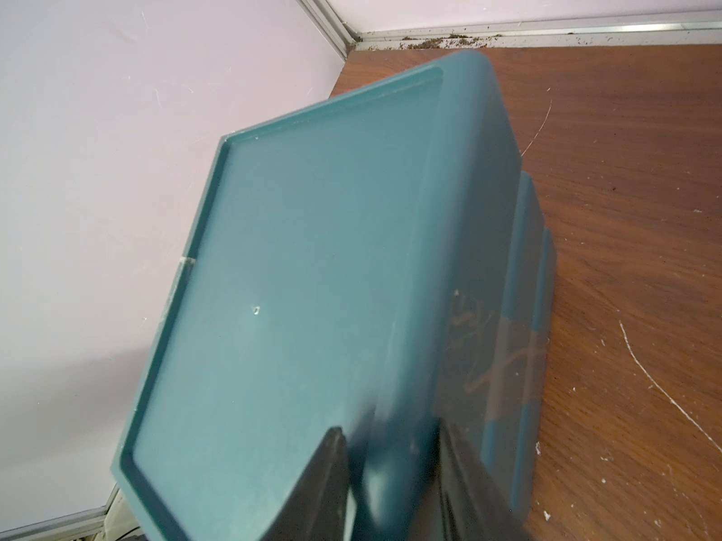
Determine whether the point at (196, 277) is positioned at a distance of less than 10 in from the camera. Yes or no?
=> Yes.
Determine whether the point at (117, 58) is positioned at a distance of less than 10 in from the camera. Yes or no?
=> No.
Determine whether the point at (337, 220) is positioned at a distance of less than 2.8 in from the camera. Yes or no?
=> No.
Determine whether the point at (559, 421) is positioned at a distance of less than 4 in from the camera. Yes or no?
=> No.
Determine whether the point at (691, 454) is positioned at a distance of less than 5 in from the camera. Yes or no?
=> No.
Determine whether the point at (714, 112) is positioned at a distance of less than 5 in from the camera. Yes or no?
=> No.
